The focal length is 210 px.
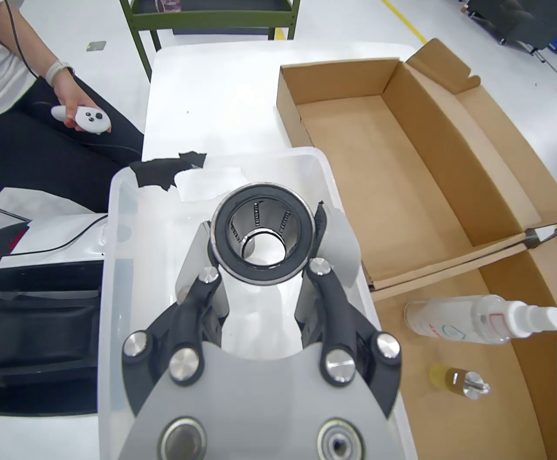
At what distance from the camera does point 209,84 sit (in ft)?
1.24

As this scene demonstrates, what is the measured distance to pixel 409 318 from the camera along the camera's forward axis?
0.22 meters

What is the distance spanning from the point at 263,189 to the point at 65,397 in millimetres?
674

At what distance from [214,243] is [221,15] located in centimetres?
106.3

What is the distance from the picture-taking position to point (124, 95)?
119.9cm

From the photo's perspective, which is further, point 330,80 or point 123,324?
point 330,80

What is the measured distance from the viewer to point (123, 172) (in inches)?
7.17

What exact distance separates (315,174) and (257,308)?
0.525 feet

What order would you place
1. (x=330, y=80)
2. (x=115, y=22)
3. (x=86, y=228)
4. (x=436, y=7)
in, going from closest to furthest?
(x=330, y=80) < (x=86, y=228) < (x=115, y=22) < (x=436, y=7)

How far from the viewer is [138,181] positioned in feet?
0.64

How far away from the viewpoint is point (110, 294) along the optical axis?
14.6 centimetres

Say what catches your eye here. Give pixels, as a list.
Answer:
- black end ring (278, 222)

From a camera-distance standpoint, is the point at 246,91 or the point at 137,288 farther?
the point at 246,91

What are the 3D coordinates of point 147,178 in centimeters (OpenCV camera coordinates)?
(-11.5, -3.9, 19.3)

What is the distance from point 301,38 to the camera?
151.6cm

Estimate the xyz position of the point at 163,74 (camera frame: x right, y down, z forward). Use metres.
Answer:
(-0.203, -0.278, 0.385)

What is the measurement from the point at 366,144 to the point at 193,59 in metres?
0.38

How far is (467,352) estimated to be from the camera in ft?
0.71
